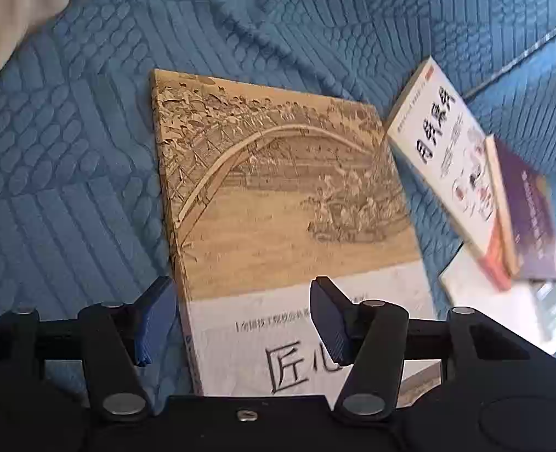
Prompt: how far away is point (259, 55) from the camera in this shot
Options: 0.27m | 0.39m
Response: 0.27m

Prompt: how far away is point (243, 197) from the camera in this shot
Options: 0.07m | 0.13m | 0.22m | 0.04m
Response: 0.22m

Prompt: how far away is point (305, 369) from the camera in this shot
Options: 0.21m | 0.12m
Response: 0.21m

